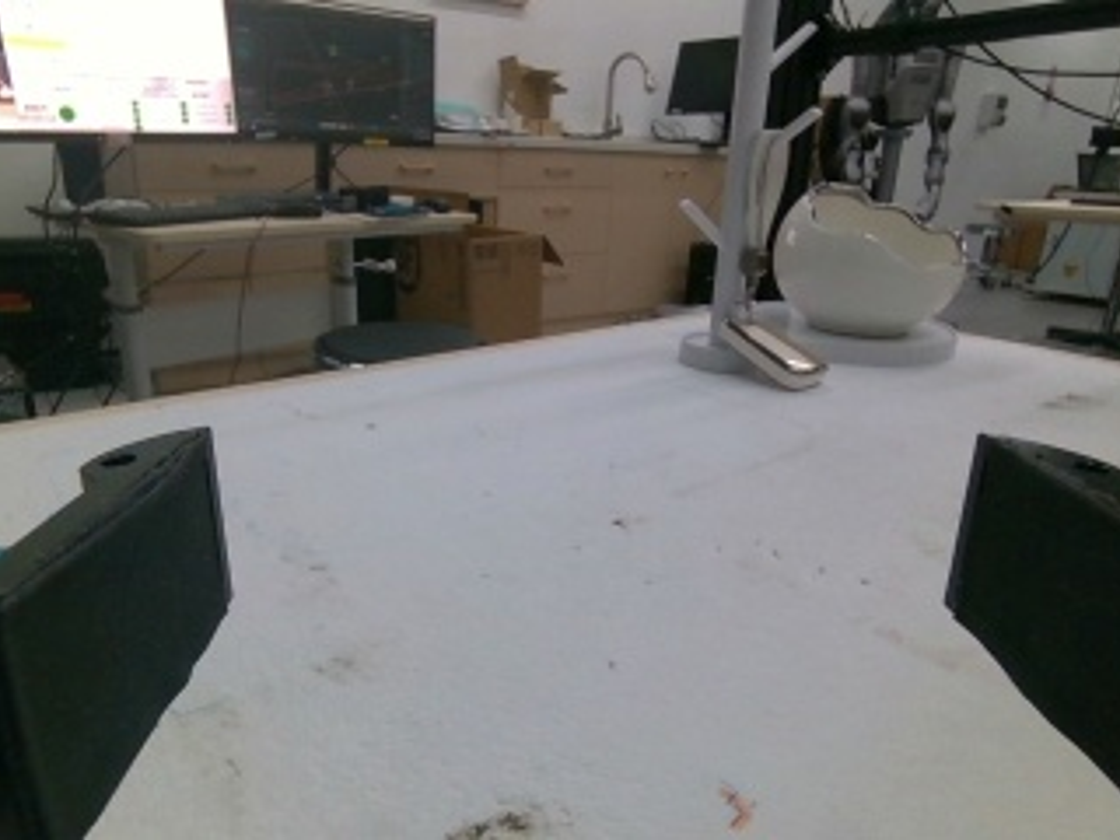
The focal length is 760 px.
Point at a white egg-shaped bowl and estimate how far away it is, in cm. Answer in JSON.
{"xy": [869, 267], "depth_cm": 52.8}
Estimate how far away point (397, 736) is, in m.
0.185
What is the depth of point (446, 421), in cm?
40.5
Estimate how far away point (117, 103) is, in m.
1.487
